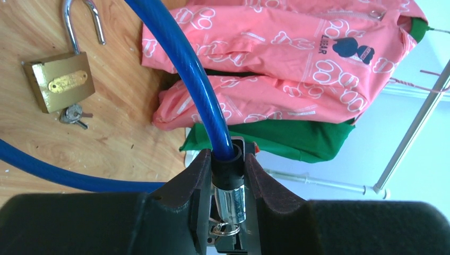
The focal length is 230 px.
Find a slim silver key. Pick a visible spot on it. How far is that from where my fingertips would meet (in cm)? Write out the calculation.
Where the fingertips would meet: pixel (227, 158), depth ≈ 14.9 cm
Slim silver key: pixel (70, 116), depth ≈ 26.2 cm
Ahead = object depth − fingertip depth = 26.2 − 14.9 = 11.3 cm
Right of the fingertips ≈ -18.2 cm
Down from the fingertips ≈ -3.4 cm
Straight-line distance = √(ahead² + right² + down²) = √(11.3² + (-18.2)² + (-3.4)²) = 21.7 cm
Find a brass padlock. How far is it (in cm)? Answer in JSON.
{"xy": [58, 74], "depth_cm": 23.1}
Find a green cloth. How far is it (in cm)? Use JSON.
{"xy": [305, 141], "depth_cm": 40.0}
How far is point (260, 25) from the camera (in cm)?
37.5
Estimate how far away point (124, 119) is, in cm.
37.4
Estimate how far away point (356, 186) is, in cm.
61.4
